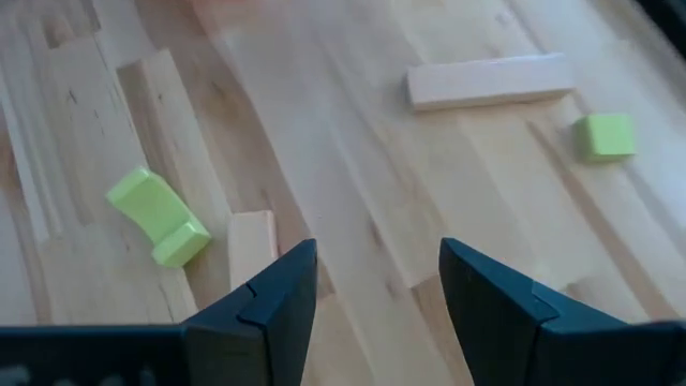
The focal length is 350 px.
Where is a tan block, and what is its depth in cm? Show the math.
Location: (250, 249)
Opposite edges: (229, 251), (277, 248)
Size in the image = √((277 − 229)² + (251 − 248)²) = 48 px
Real size ≈ 3.2 cm
Distance = focal length × real size ÷ size in the image = 350 × 3.2 ÷ 48 = 23.3 cm
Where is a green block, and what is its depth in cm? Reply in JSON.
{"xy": [161, 218], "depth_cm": 23.0}
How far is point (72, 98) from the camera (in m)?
0.265
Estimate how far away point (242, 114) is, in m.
0.261
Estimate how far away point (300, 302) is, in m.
0.083
